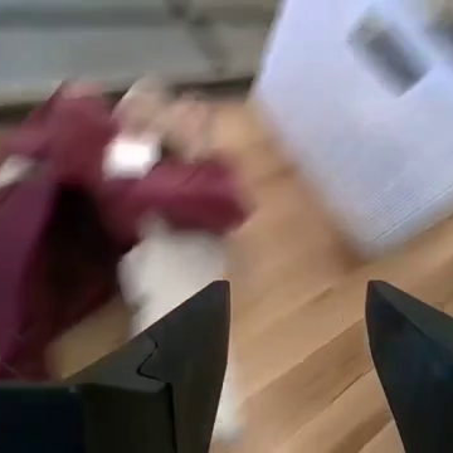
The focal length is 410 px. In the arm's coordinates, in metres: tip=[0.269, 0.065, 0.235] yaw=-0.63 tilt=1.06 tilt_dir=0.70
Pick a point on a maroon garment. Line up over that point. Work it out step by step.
Maroon garment: pixel (9, 272)
Going straight down, the gripper lands at: (146, 450)
Gap right in the image: about -0.107 m
Gap up in the image: about 0.072 m
Image right, in the arm's axes = (cos(yaw), sin(yaw)) = (cos(-0.63), sin(-0.63)) = (0.808, -0.589)
Image up, in the arm's axes = (-sin(yaw), cos(yaw)) = (0.589, 0.808)
Move = gap right * image right + gap up * image up = -0.107 * (0.808, -0.589) + 0.072 * (0.589, 0.808) = (-0.044, 0.121) m
Goal = tip + move = (0.269, 0.065) + (-0.044, 0.121) = (0.225, 0.186) m
Length of the move = sqrt((-0.044)^2 + 0.121^2) = 0.129 m
Lined up to begin with (within 0.02 m)? 0.129 >= 0.02, so no
